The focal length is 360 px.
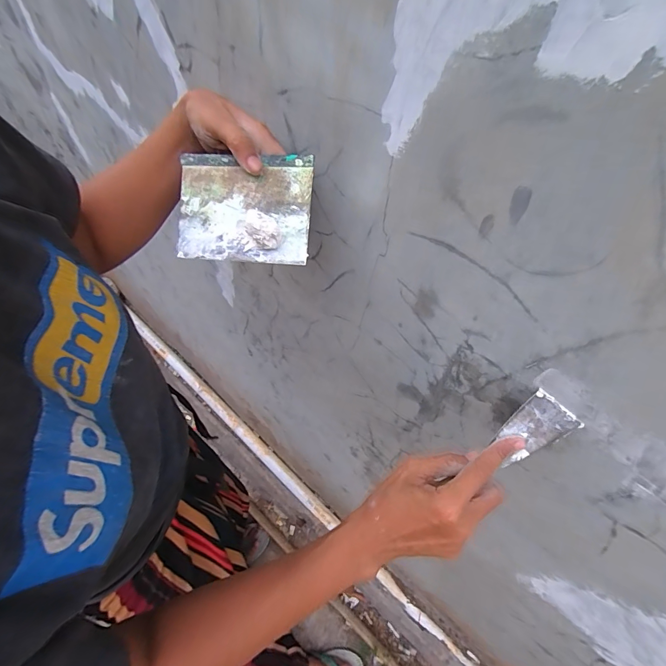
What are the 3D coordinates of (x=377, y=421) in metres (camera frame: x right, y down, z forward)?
(0.066, 0.130, 0.539)

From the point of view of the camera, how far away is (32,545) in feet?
0.634

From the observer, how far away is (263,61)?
28.9 cm

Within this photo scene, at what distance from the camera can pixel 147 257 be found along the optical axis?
37.41 inches

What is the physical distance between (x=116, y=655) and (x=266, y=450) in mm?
1055

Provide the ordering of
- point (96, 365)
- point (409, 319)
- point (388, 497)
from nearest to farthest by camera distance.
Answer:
point (96, 365) → point (388, 497) → point (409, 319)

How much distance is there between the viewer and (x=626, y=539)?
32.2cm

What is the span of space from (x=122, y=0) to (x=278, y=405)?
723 mm

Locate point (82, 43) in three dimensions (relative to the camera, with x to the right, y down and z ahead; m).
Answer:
(-0.340, -0.392, 0.495)

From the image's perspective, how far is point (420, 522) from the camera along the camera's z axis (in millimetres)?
283

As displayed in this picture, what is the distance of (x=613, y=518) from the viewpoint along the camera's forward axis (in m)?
0.317

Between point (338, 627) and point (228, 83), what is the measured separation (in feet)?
4.136

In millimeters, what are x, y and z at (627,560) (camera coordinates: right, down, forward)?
(272, 210, 337)

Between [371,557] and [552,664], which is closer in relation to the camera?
[371,557]

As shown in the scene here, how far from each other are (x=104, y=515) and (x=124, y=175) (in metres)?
0.327

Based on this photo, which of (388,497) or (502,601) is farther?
(502,601)

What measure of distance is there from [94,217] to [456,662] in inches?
49.21

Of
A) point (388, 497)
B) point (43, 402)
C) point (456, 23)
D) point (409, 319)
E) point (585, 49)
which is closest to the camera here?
point (585, 49)

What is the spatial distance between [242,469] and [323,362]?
34.81 inches

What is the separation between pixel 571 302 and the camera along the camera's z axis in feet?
0.756

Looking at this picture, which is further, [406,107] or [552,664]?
[552,664]

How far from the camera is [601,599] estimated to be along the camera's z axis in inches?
15.83

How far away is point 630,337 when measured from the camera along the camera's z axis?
0.716ft
